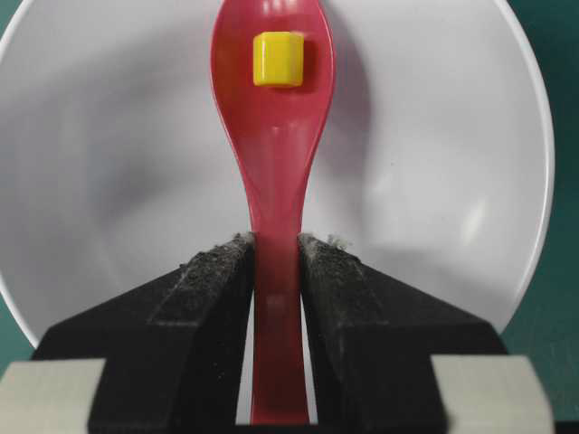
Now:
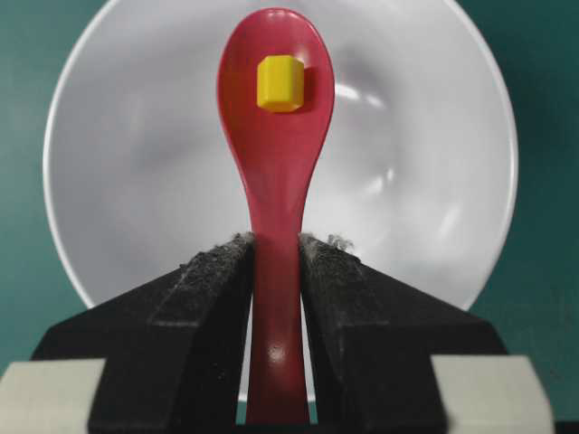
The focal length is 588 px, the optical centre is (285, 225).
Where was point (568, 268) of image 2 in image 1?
out of view
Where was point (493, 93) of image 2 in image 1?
[520, 67]
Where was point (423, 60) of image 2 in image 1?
[430, 28]
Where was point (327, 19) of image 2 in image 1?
out of view
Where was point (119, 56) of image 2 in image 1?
[61, 40]
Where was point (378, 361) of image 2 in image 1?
on the gripper
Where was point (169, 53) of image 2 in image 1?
[124, 34]
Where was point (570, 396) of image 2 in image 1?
out of view
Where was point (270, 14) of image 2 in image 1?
out of view
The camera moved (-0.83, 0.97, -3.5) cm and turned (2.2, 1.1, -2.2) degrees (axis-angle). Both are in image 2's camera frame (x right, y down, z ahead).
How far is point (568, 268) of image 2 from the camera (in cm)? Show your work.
In image 1: out of view, so can't triangulate
Estimated depth ≈ 24.8 cm
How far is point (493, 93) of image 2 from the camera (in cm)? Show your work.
In image 1: (520, 67)
Lens distortion: small
Corrected for the turn = (520, 67) rotated by (-2.2, -1.1, 2.2) degrees = (510, 101)
Disparity in x = 510 - 493 = 17 px
Pixels from centre = 510 - 285 = 225 px
Depth = (focal length · move right - pixels from centre · move ahead) / disparity = (588 · (-0.83) - 225 · (-3.5)) / 17 = (-488.04 - (-787.5)) / 17 = 299.46 / 17 = 17.6 cm
